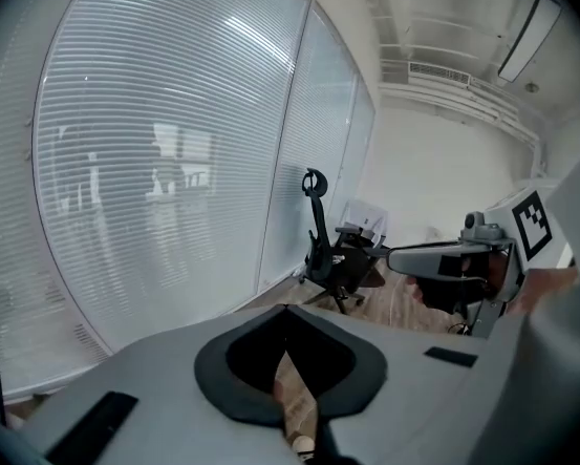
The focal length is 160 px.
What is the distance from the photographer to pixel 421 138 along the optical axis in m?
2.034

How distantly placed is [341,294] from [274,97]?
1.485 metres

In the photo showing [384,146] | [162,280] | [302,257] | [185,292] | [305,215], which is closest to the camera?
[162,280]

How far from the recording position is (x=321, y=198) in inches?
62.97

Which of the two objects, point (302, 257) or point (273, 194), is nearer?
point (273, 194)

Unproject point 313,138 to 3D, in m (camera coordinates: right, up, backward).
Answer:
(0.182, 0.727, -1.101)

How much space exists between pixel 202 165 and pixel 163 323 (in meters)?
0.861

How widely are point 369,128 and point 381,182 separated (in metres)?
0.952

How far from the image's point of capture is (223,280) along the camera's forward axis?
941 millimetres

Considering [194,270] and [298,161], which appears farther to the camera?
[298,161]

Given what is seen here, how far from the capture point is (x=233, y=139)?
63.7cm

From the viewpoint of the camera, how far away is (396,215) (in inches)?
100.68

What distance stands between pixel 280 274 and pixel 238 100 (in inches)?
55.38

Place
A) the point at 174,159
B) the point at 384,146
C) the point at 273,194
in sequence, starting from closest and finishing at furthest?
the point at 174,159 → the point at 273,194 → the point at 384,146

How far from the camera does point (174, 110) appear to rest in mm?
397

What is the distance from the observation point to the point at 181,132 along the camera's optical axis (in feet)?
1.503

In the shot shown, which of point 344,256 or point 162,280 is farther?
point 344,256

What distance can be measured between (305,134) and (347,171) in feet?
3.756

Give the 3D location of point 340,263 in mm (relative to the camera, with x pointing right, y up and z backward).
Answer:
(399, -251, -1217)

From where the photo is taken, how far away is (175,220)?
576mm

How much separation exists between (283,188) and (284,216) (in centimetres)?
23.0

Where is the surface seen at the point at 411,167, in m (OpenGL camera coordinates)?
(2.121, 1.110, -2.247)

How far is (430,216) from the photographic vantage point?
2.254 meters
